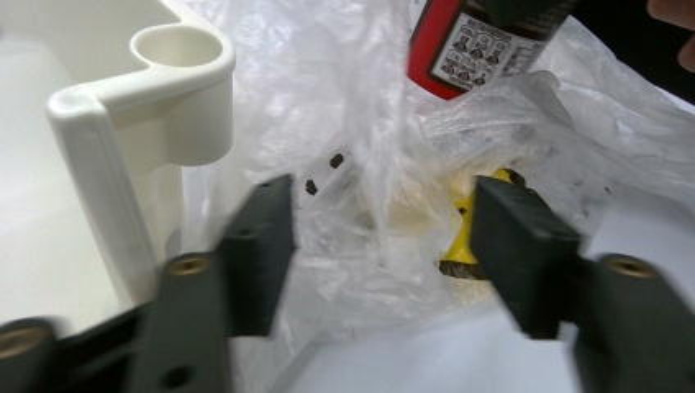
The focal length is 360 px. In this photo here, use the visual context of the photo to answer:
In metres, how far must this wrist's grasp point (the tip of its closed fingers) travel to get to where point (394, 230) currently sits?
0.024

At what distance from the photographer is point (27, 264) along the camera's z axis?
113mm

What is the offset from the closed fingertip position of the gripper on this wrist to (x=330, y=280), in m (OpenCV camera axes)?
(-0.015, 0.021, 0.005)

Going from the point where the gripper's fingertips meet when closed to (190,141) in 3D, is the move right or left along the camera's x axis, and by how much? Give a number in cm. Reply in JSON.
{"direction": "left", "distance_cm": 4.3}

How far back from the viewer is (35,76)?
163 mm

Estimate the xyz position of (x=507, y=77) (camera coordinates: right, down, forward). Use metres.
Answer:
(0.066, -0.049, 0.147)

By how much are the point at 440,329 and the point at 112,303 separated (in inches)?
4.34

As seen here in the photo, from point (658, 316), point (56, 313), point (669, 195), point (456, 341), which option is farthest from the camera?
point (669, 195)

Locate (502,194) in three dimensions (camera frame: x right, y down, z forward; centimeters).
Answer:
(3.7, -0.1, 8.6)

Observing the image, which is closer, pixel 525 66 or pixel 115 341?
pixel 115 341

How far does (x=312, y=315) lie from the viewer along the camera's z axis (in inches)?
4.75

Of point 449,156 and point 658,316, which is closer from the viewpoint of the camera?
point 658,316

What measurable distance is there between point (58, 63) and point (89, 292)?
12.5 cm

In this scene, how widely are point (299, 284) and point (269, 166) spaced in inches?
2.31

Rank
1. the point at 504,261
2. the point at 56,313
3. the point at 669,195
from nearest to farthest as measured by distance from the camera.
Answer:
the point at 504,261, the point at 56,313, the point at 669,195

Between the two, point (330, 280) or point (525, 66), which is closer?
point (330, 280)

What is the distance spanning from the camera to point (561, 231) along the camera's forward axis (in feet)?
0.230

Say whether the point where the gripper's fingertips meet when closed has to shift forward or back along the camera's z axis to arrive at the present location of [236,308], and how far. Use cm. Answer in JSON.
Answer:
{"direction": "back", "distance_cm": 4.2}

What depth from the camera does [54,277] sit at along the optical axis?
11.3cm

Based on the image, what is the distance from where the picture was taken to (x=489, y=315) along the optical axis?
137 mm

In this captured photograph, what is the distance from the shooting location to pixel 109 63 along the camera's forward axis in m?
0.120

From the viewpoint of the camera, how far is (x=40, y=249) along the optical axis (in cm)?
11.7

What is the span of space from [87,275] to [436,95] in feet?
0.486

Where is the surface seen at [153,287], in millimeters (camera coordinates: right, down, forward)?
(-37, 17, 67)

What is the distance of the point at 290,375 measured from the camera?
4.32 inches

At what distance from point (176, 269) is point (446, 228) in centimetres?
9.7

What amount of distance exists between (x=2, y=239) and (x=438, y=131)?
158 millimetres
